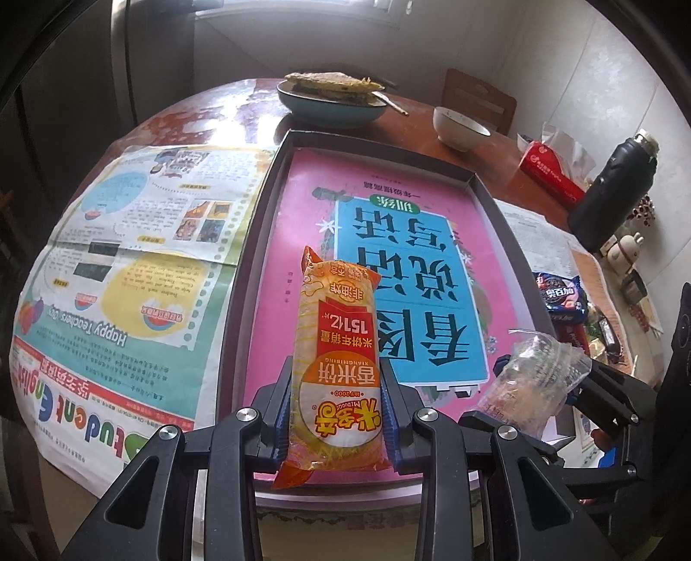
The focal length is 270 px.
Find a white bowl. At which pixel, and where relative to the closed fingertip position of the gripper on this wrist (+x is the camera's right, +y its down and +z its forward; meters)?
[460,127], offset (0.204, -0.319, 0.223)

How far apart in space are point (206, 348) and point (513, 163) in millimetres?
682

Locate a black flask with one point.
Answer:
[613, 186]

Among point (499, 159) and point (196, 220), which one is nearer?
point (196, 220)

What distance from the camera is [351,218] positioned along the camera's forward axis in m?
0.218

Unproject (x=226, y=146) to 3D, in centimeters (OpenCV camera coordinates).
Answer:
(-14.5, -18.9, 27.7)

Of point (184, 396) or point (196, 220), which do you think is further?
point (196, 220)

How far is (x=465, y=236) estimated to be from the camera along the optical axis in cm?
24.0

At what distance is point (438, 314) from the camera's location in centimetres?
18.4

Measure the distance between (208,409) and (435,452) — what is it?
125mm

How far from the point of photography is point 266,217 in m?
0.189

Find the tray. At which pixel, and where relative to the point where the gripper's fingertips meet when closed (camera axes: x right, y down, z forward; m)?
[264,216], offset (-0.056, -0.093, 0.056)

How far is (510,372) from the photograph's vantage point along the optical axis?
122 mm

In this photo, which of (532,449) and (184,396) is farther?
(184,396)

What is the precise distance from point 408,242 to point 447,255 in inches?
1.50

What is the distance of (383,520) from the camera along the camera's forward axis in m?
0.112

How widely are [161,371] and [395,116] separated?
569mm

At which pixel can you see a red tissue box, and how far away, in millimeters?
(549, 173), 413 millimeters

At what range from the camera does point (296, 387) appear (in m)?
0.090

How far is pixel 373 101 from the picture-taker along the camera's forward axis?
345 millimetres

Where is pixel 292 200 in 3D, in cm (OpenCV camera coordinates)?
(-4.1, -8.1, 21.6)

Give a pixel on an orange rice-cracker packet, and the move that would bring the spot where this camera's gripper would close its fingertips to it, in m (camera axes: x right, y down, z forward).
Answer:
[335, 345], offset (-0.002, -0.016, -0.031)
